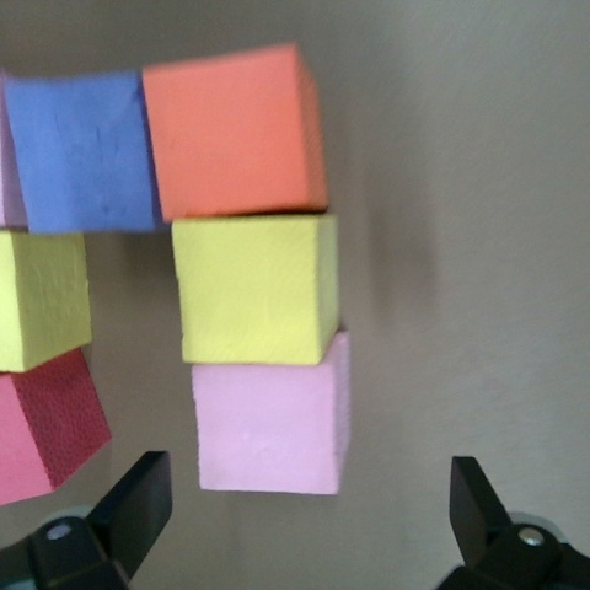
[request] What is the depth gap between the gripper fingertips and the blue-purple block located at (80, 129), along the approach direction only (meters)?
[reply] 0.041 m.
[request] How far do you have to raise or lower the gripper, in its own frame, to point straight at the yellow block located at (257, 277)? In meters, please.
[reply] 0.069 m up.
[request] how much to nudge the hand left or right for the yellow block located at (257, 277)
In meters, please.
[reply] 0.024 m to the left.
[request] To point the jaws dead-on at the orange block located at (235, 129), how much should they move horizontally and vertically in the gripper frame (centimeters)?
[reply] 3.1 cm to the left, 12.6 cm up.
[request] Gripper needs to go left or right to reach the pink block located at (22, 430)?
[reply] Left.
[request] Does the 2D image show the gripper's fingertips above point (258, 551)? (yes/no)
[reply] Yes.
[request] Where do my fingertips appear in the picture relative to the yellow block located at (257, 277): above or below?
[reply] Below.
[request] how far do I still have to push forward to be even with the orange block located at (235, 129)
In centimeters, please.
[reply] 3.2 cm.
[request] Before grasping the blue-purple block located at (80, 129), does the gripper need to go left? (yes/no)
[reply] Yes.
